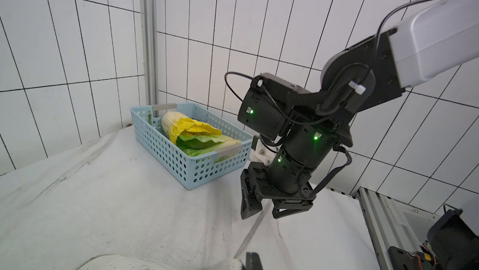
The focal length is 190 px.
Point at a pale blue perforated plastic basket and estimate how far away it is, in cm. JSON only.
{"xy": [193, 170], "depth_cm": 38.4}
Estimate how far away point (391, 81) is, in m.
0.171
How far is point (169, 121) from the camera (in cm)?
51.0
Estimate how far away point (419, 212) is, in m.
0.482
